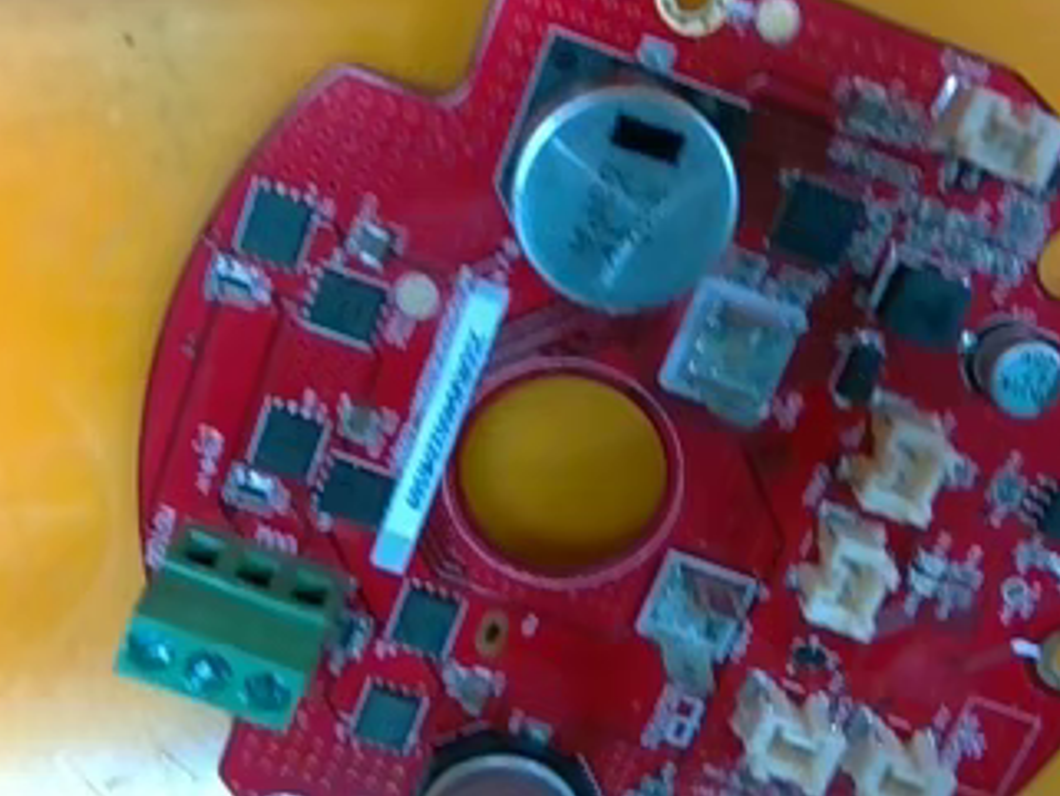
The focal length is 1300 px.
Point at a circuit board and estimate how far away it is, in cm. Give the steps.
Pixel: (893, 523)
Endpoints: (529, 751), (847, 4)
Apparent size = sqrt((847 - 529)^2 + (751 - 4)^2) = 812 px
Actual size ≈ 7.3 cm
Distance from the camera = focal length * actual size / apparent size = 1300 * 7.3 / 812 = 11.7 cm
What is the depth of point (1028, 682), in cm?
12.1
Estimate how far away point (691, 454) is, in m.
0.12
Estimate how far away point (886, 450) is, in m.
0.11
